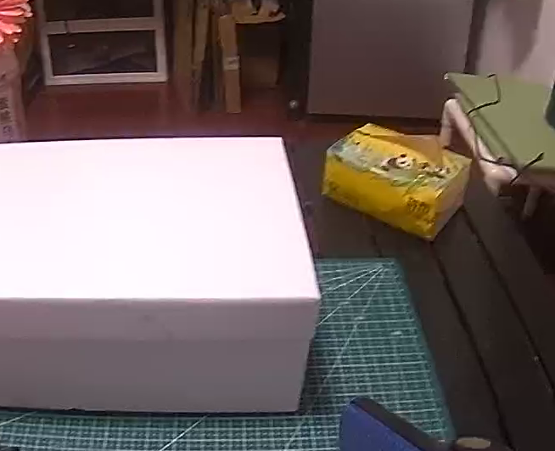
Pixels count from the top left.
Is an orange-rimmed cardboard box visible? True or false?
False
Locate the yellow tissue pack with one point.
(397, 178)
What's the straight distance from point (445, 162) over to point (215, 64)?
1.39 m
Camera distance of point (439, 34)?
1.85 m
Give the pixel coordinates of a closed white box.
(113, 267)
